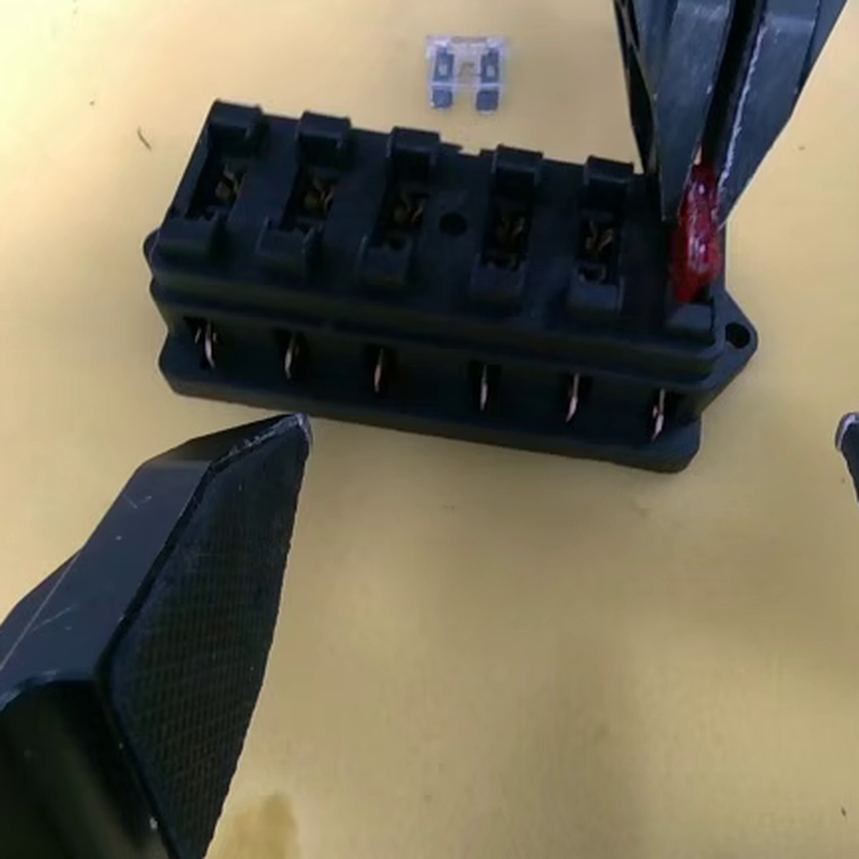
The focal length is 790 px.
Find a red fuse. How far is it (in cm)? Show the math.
Pixel: (694, 250)
Edges: (697, 162), (697, 297)
Apparent size = 297 - 162 = 135 px
Real size ≈ 2.0 cm
Depth = focal length * real size / apparent size = 790 * 2.0 / 135 = 11.7 cm
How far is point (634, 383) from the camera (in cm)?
12.2
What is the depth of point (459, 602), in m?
0.13
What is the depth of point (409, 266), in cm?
11.9
